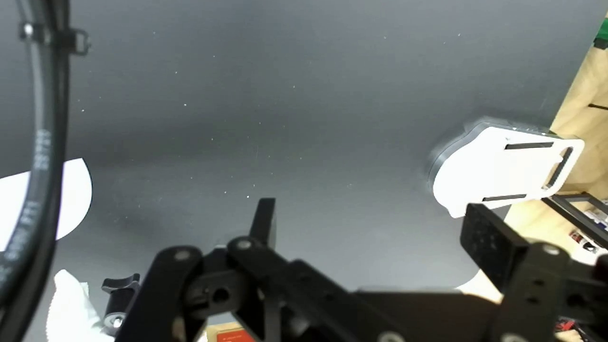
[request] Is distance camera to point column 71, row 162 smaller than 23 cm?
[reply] no
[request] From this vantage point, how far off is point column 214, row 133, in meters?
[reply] ~0.486 m
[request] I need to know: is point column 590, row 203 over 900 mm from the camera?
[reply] yes
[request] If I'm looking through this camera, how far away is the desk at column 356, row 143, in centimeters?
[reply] ~54.7 cm
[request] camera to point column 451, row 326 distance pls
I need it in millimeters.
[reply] ~84 mm
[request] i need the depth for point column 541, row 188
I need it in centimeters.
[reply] ~68.0 cm
